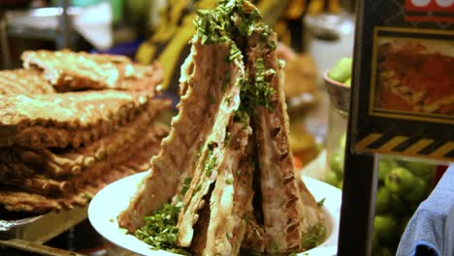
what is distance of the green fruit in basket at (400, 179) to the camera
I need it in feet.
6.2
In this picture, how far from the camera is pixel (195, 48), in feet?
5.7
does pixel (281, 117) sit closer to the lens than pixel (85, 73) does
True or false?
true
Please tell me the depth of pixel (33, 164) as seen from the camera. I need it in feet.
6.4
